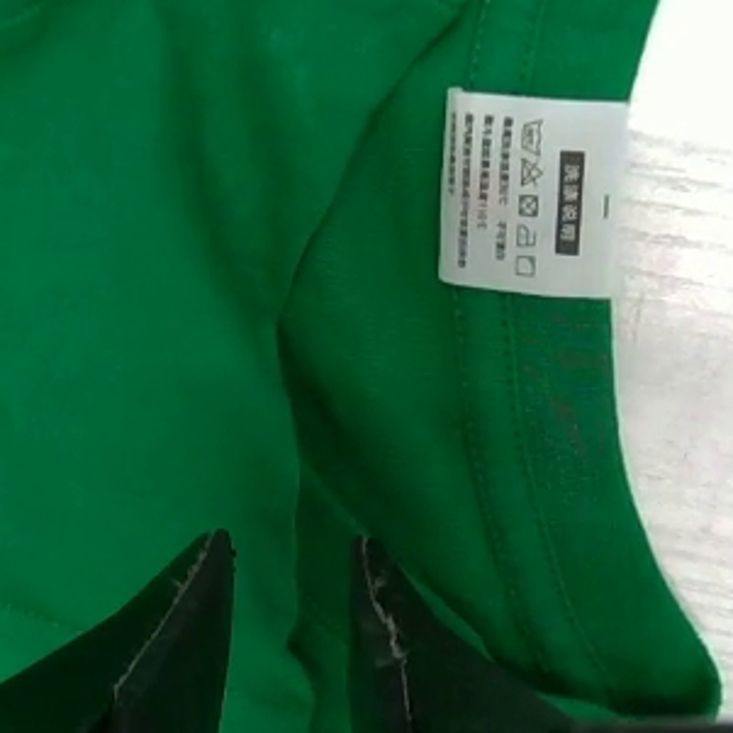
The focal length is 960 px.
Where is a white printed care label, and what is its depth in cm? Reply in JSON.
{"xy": [534, 166], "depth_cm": 14.8}
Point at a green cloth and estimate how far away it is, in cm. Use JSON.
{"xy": [10, 271], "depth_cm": 17.9}
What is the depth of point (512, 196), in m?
0.151
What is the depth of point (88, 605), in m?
0.194
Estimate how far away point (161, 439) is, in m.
0.183
